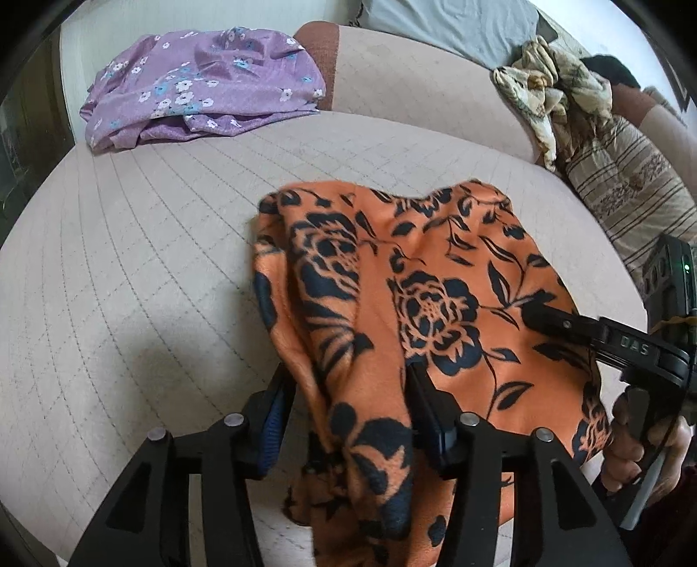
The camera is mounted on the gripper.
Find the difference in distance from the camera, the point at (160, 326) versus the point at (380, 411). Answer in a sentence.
The range offset of the point at (160, 326) beyond the point at (380, 411) is 75 mm.

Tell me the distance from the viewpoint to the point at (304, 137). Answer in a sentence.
The point at (304, 137) appears at a camera distance of 339 mm.

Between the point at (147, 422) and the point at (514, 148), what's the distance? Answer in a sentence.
The distance separating the point at (147, 422) and the point at (514, 148) is roughly 880 mm.

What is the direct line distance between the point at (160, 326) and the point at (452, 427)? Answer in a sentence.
The vector from the point at (160, 326) to the point at (452, 427) has a length of 183 mm.

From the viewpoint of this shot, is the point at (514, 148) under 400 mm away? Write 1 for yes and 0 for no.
0

